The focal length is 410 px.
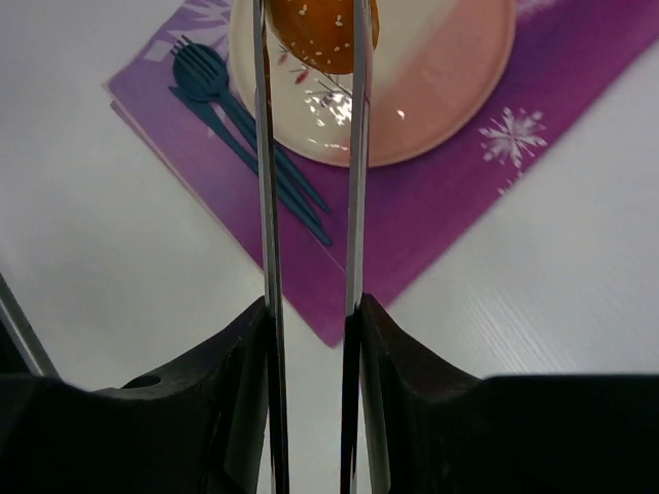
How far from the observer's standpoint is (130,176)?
34.2 centimetres

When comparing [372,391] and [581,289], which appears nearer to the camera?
[372,391]

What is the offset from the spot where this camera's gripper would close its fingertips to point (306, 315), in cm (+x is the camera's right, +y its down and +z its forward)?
(-1.4, 3.0, 15.5)

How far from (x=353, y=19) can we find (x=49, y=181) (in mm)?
328

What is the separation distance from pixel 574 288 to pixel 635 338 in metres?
0.050

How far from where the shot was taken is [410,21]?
0.294 meters

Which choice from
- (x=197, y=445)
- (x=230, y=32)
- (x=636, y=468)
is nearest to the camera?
(x=636, y=468)

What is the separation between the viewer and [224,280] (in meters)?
0.323

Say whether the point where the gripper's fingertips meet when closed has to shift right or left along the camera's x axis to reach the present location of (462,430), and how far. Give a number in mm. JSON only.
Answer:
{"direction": "right", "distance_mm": 19}

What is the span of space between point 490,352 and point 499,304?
35 mm

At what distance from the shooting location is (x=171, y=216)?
0.334 metres

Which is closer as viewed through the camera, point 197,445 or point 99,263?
point 197,445

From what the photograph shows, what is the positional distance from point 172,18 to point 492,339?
0.358 metres

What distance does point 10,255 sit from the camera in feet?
1.193

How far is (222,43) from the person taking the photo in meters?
0.325

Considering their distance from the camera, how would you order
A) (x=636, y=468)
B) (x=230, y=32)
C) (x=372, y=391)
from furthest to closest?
1. (x=230, y=32)
2. (x=372, y=391)
3. (x=636, y=468)

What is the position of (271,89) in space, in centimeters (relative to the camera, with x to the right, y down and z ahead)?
(-4.6, -12.4, 31.2)

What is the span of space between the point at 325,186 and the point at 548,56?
0.177 metres

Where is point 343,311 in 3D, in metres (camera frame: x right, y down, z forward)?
(0.009, 0.045, 0.299)

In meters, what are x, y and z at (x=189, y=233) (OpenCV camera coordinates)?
(-0.115, -0.014, 0.330)

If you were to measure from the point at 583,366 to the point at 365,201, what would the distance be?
18.8 cm

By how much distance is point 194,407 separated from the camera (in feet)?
0.207

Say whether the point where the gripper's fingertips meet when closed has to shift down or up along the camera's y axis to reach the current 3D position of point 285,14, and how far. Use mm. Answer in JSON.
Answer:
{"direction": "up", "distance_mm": 109}

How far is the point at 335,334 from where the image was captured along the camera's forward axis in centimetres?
30.0

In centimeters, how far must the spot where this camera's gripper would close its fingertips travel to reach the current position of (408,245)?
15.7

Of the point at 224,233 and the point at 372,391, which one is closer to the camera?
the point at 372,391

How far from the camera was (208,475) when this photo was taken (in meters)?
0.072
